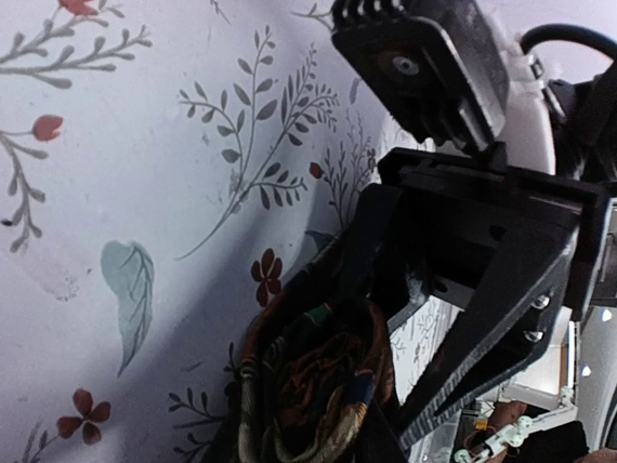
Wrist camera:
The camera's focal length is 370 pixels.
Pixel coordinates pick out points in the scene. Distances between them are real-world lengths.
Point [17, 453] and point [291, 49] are 14 cm apart.
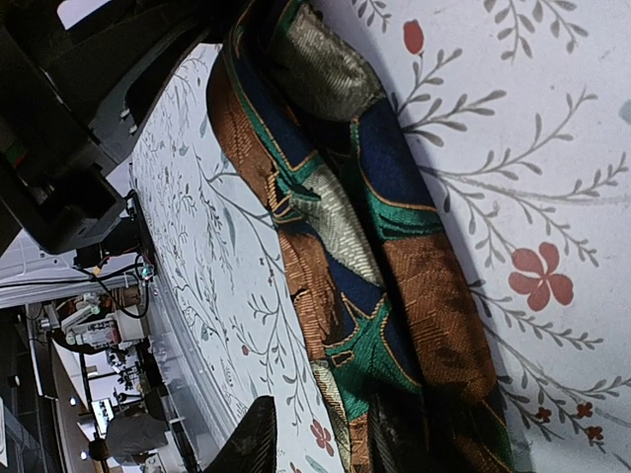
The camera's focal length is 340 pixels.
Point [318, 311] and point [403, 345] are 3 cm apart.
